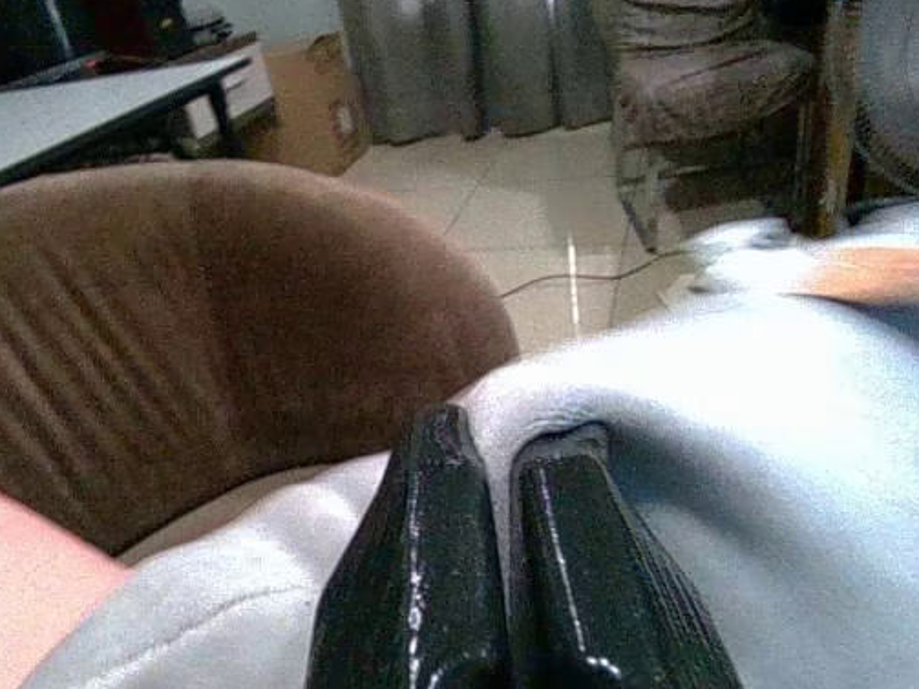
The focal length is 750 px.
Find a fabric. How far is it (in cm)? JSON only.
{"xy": [126, 340], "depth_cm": 74.5}
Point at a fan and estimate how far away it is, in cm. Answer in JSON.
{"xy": [914, 42], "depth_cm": 90.7}
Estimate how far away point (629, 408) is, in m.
0.094
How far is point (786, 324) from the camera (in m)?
0.131
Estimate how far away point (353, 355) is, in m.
0.744
